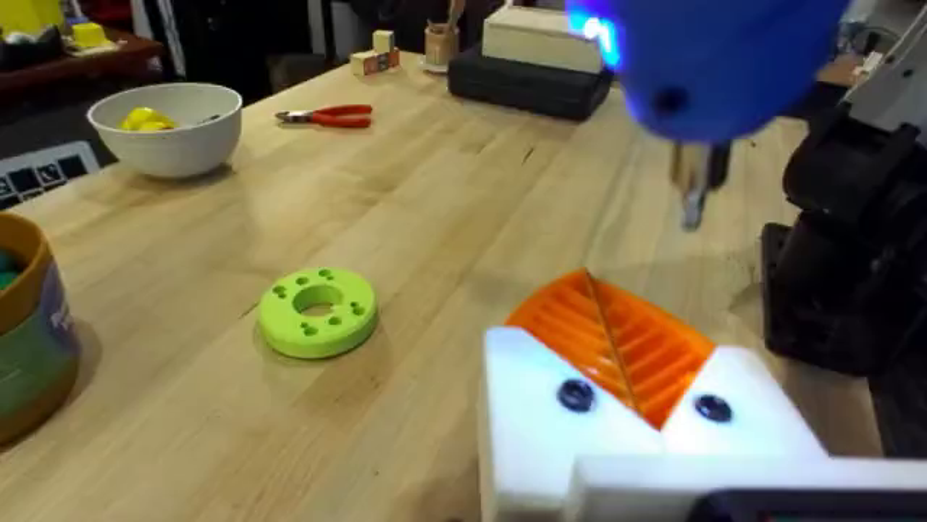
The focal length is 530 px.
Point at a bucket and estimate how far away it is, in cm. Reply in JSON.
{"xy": [26, 326], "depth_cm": 29.7}
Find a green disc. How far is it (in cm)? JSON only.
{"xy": [319, 312], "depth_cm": 41.9}
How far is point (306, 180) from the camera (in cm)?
60.5
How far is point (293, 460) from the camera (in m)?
0.317
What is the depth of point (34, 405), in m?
0.318
